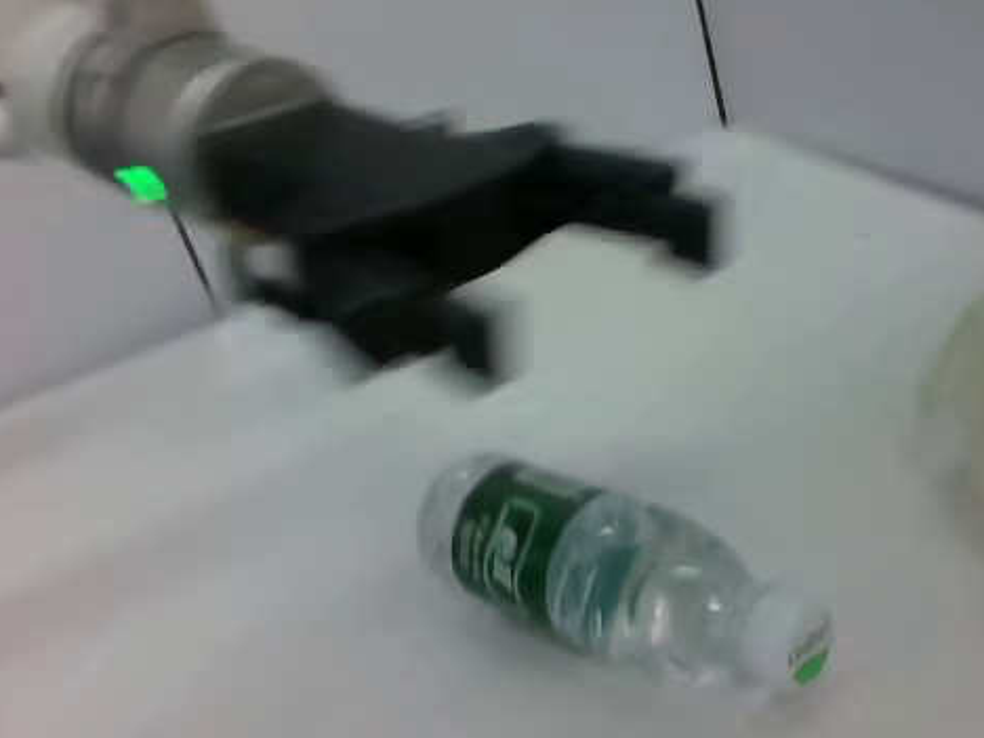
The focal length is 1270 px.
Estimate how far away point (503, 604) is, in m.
0.476
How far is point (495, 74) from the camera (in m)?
0.908
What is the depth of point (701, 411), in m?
0.626
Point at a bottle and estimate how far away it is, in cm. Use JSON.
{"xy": [623, 577], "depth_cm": 43.8}
